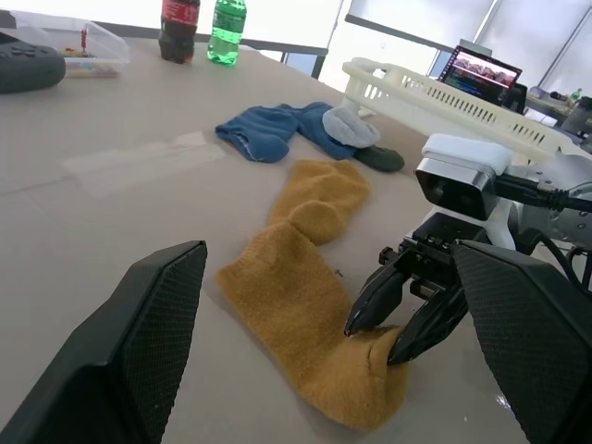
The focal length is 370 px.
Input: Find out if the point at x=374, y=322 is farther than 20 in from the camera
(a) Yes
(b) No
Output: (b) No
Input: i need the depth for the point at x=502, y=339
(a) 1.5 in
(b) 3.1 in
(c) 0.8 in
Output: (b) 3.1 in
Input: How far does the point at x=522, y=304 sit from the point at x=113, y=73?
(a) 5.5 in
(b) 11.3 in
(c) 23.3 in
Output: (c) 23.3 in
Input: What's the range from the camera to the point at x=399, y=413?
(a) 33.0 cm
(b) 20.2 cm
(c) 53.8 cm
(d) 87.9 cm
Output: (b) 20.2 cm
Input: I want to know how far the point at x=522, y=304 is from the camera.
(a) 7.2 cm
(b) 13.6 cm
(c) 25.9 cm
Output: (a) 7.2 cm
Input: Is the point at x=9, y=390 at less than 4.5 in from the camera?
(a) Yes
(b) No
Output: (b) No
